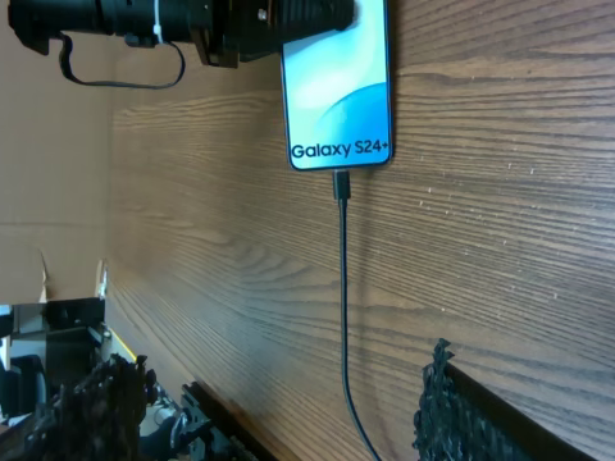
Q: Estimate depth: the surface at <245, 78>. Reply in plain English.
A: Along the camera's viewing axis, the surface at <245, 78> is 17.7 inches out.
Q: Work out how far the surface at <12, 283> is from the surface at <133, 142>. Reply in plain English.
A: The estimated distance from the surface at <133, 142> to the surface at <12, 283> is 13.4 inches.
Q: How far away does the surface at <204, 249> sit from the point where this was shot? Reply in plain English.
A: The surface at <204, 249> is at a depth of 20.5 inches.
Q: What is the direct line distance between the surface at <224, 401> and the surface at <245, 78>? Reply in plain English.
A: The vector from the surface at <224, 401> to the surface at <245, 78> has a length of 14.6 inches.
Q: Is the surface at <12, 283> less than 40 inches away from where the picture was taken?
A: yep
Q: At what distance from the camera does the surface at <133, 142> appear? Reply in plain English.
A: Relative to the camera, the surface at <133, 142> sits at a depth of 27.8 inches.
Q: Distance from the surface at <204, 249> to the surface at <188, 122>? Reply in plain English.
A: Measured in 3D, the distance from the surface at <188, 122> to the surface at <204, 249> is 6.9 inches.
Q: The surface at <441, 190> is how far from the camera? Reply in plain English.
A: The distance between the lens and the surface at <441, 190> is 11.1 inches.
